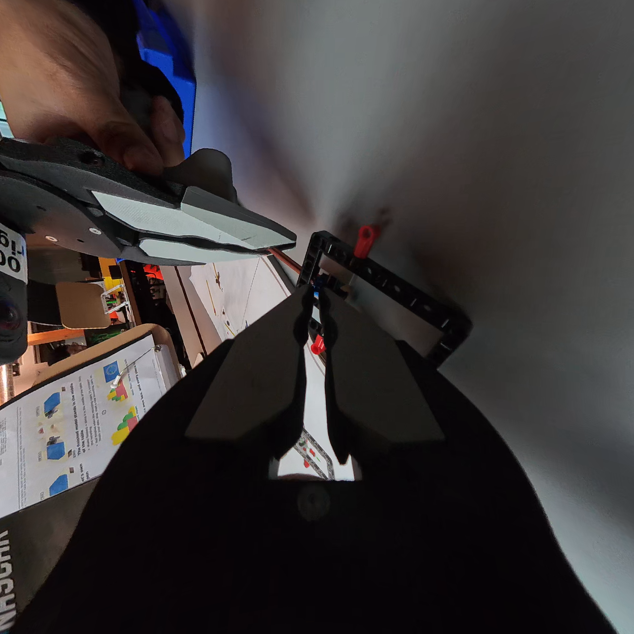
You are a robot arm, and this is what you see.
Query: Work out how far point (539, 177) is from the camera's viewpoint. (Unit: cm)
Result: 9.0
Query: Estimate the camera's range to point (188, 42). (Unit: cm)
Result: 29.0
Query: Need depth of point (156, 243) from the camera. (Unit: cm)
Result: 16.9
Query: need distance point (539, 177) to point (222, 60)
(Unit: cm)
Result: 28.7
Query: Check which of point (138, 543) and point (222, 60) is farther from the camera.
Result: point (222, 60)
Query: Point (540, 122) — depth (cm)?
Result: 8.8
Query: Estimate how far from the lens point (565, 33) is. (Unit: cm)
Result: 8.0
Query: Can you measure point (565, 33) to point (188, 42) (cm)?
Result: 36.7
